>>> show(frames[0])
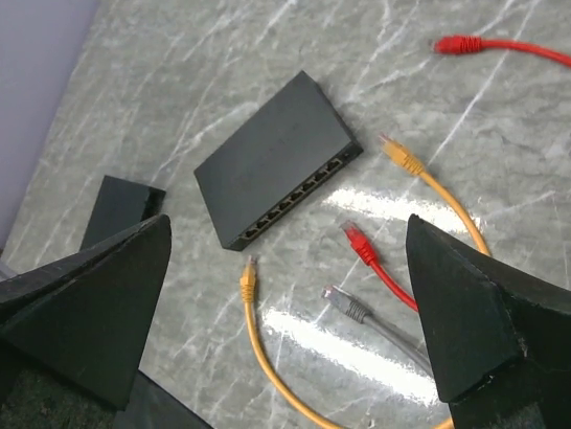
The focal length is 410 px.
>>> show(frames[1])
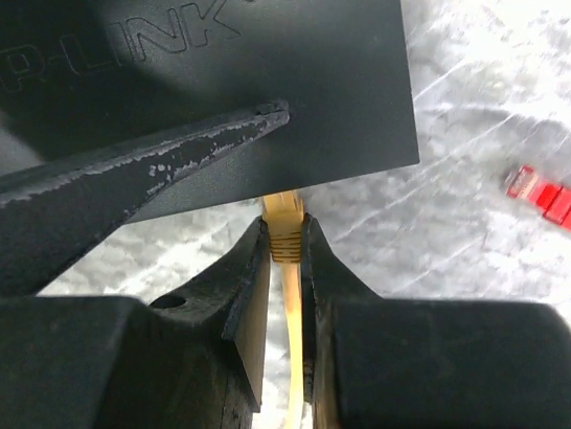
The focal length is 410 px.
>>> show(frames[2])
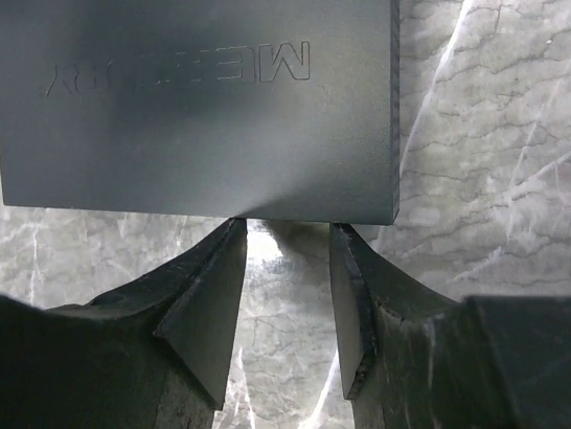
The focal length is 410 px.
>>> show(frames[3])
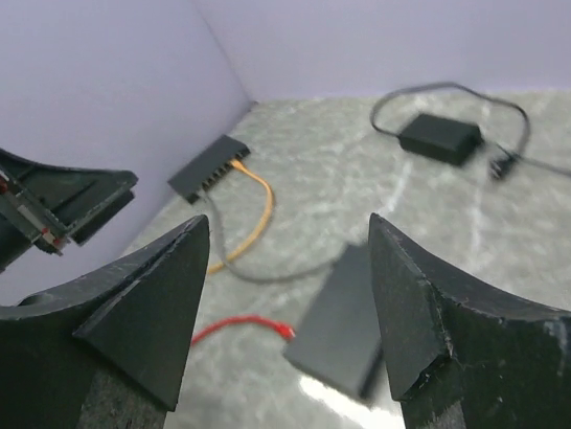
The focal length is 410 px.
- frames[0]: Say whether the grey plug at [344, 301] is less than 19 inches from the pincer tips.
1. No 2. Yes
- 2
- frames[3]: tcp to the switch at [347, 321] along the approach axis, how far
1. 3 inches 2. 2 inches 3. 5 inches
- 1
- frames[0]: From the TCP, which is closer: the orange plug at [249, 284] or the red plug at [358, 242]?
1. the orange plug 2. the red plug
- 2
